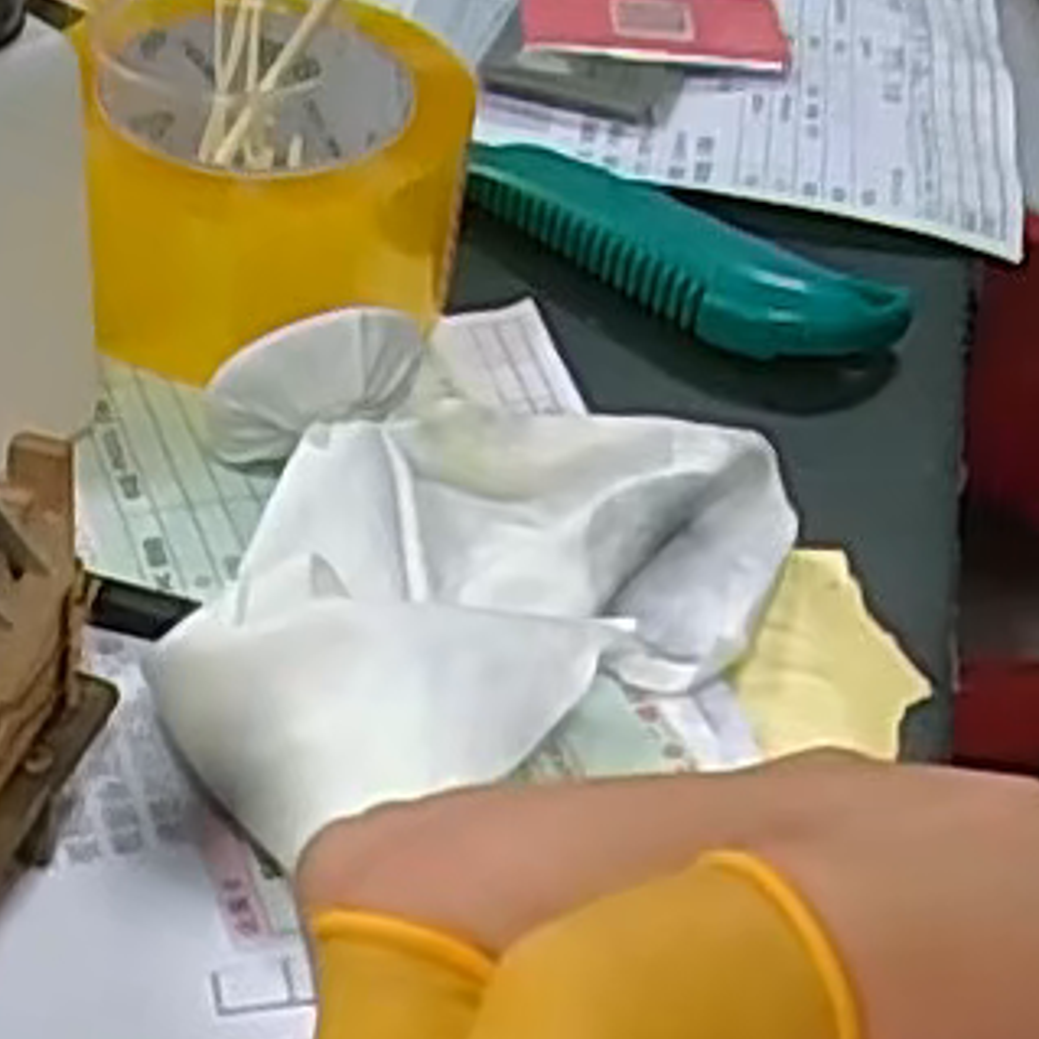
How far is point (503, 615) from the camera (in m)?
0.378
